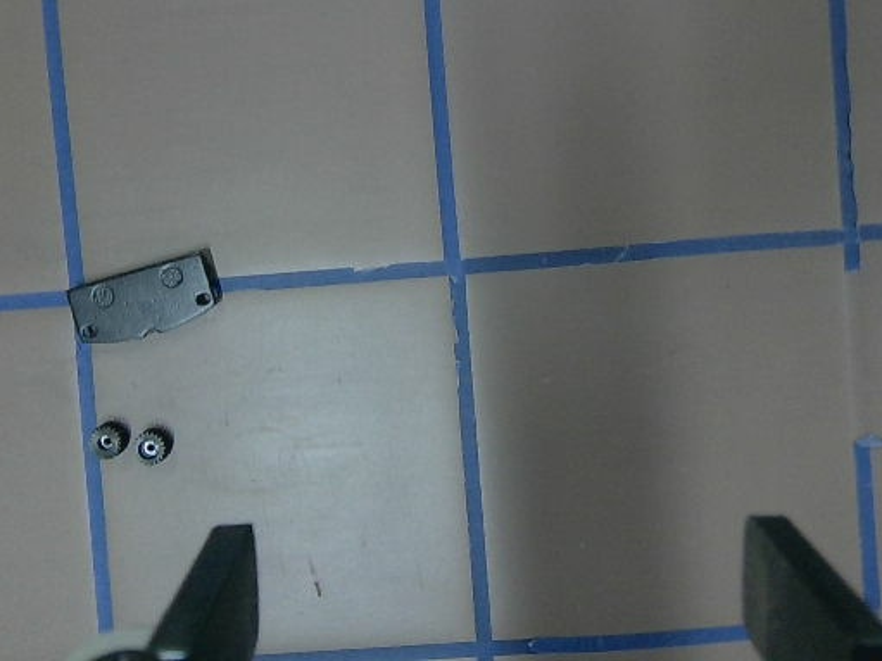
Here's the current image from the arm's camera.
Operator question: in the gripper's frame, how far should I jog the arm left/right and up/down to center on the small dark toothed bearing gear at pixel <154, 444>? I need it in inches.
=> left 7.4 in / down 4.0 in
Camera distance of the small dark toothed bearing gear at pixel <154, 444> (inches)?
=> 19.7 in
